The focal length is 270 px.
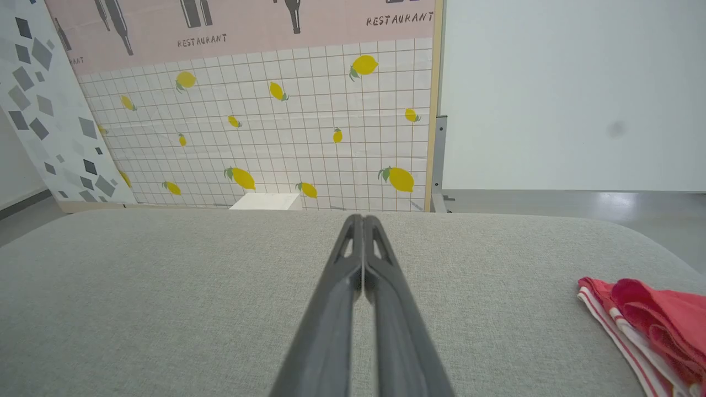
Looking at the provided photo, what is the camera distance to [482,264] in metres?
0.31

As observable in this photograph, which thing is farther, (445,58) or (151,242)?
(445,58)

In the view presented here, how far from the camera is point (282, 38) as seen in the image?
0.78 metres

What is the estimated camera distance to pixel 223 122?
3.099 ft

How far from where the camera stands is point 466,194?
3.587 ft

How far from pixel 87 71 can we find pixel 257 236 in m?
1.10

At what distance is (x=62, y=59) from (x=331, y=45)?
101.4 cm

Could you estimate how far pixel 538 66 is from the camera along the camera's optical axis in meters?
0.84

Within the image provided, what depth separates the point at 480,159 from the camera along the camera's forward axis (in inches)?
39.92

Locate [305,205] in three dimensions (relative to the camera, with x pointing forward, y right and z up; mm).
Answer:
(1048, -182, -34)

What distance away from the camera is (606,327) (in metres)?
0.23

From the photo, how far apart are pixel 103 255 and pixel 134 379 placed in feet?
0.82

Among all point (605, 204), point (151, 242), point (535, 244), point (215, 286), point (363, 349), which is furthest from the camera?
point (605, 204)

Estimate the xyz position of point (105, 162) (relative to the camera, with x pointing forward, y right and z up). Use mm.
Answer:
(1134, -1066, 147)

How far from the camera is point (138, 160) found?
109.7 centimetres

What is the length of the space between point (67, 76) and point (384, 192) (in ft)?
4.13

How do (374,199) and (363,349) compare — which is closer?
(363,349)

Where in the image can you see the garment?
(648, 325)
